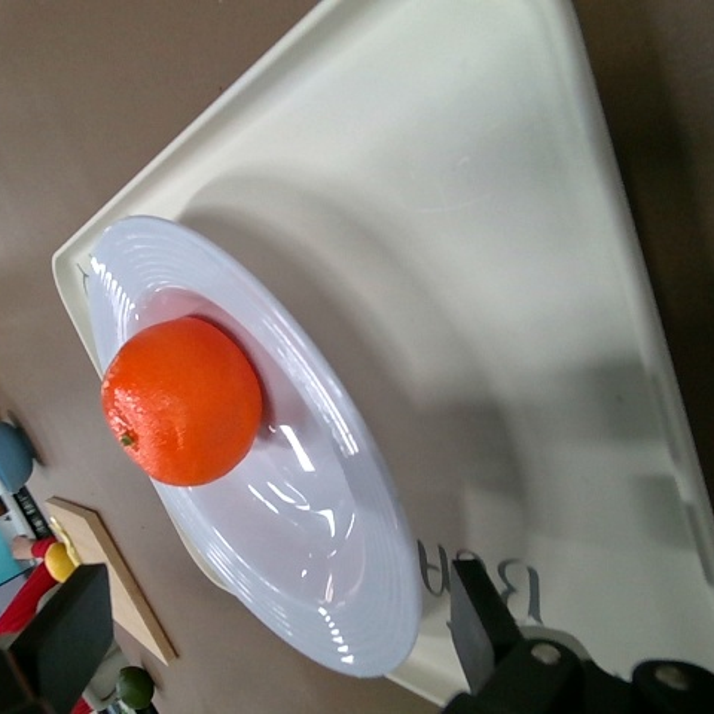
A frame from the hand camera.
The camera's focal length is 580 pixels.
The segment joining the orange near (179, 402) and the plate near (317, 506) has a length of 9.4 centimeters.
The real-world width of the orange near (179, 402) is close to 6.5 centimeters.
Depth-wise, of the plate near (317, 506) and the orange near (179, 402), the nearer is the orange.
